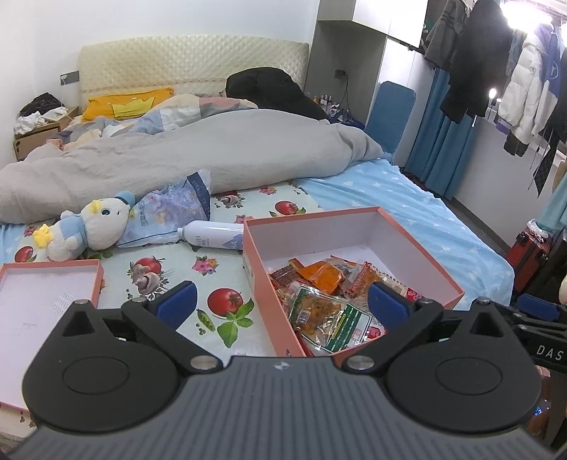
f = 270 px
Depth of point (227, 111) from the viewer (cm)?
103.9
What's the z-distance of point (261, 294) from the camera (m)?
0.441
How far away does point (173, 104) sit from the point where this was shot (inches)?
39.5
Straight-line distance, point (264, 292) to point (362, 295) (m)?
0.185
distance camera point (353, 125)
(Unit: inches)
80.2
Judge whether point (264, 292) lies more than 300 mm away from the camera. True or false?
True.
